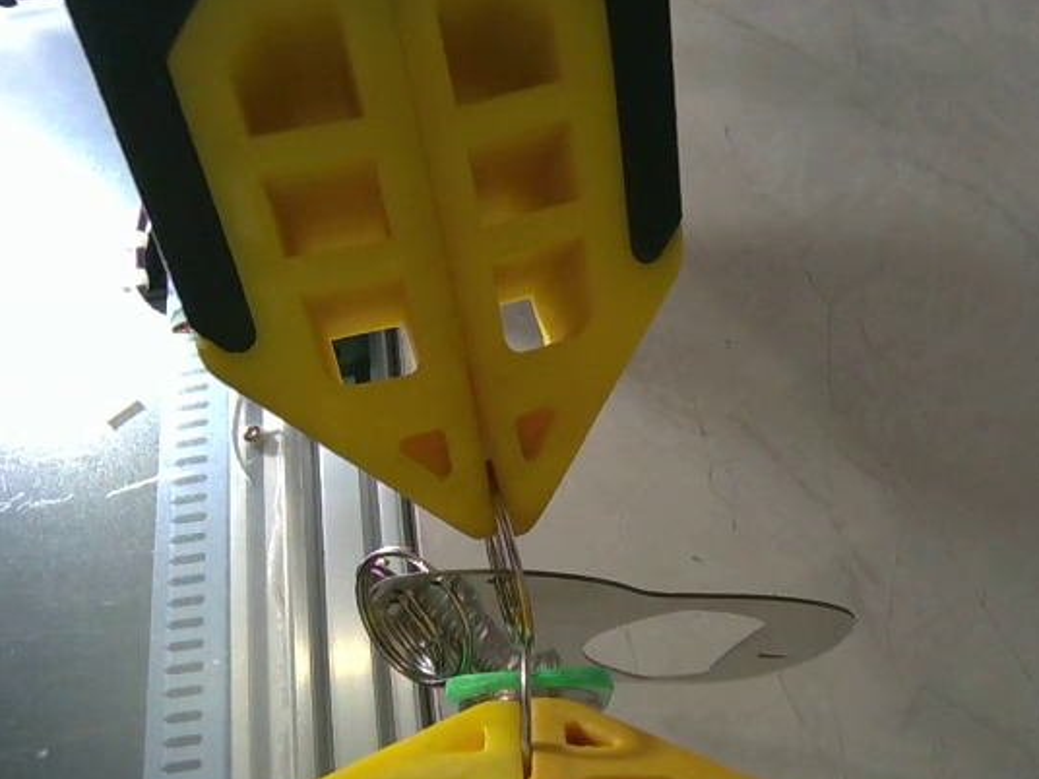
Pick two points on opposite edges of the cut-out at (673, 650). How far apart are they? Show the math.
Actual span ≈ 2.8 cm
Edge pixels: (672, 613), (674, 675)
Span in the image = √((674 - 672)² + (675 - 613)²) = 62 px
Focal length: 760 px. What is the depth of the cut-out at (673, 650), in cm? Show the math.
Distance = focal length × actual span / span in the image = 760 × 2.8 / 62 = 34.3 cm
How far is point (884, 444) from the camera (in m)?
0.376
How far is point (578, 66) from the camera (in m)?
0.071
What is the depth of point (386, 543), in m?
0.381
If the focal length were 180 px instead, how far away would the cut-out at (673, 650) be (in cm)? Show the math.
Distance = focal length × actual span / span in the image = 180 × 2.8 / 62 = 8.1 cm
